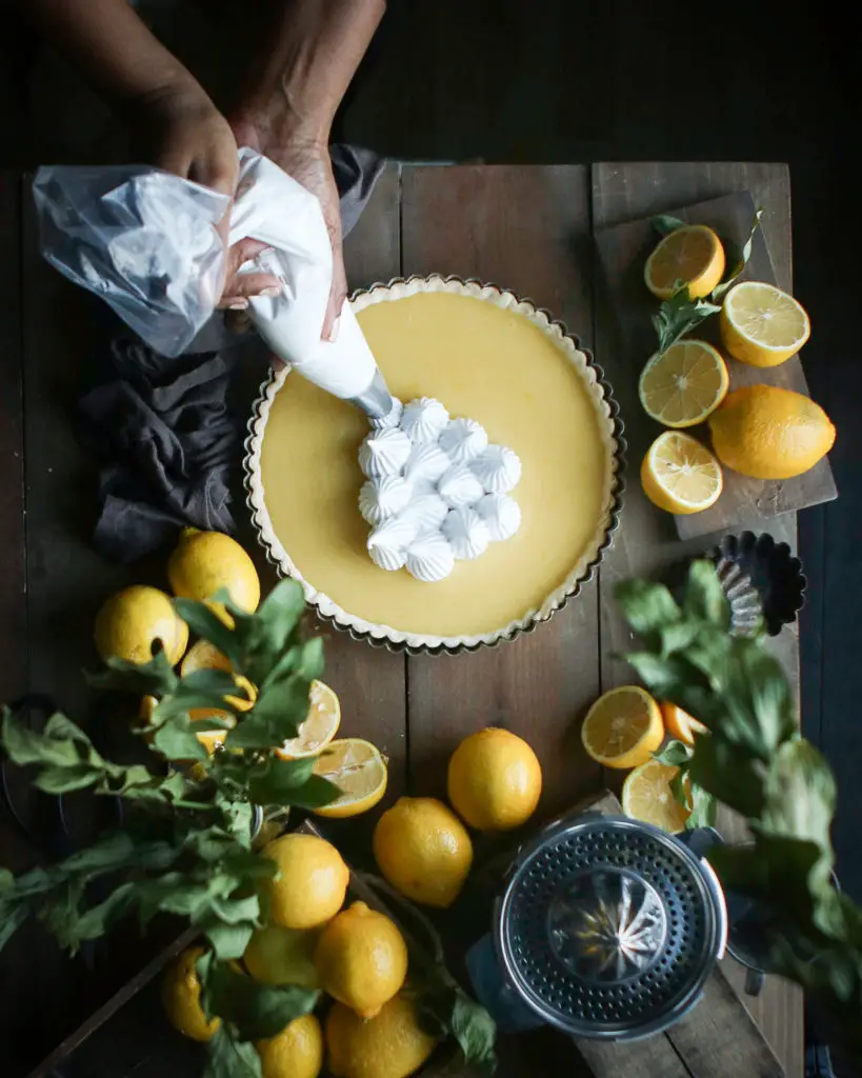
Q: Depth of the lemon tart from the viewer, in centimeters?
A: 104.6 centimeters
Q: Could you check which is nearer to the camera, the point at 477,268 or the juicer strainer?
A: the juicer strainer
Q: Report the depth difference of the gray cloth napkin seen at 179,419 with respect to the point at 195,270. Report lengths in centimeters.
A: 27.3 centimeters
Q: Compute the depth of the point at 318,75 in camera coordinates. Report lengths in centimeters.
A: 96.9 centimeters
Q: In this picture, how far from the camera is the point at 498,126, in centimeters?
A: 138.4 centimeters
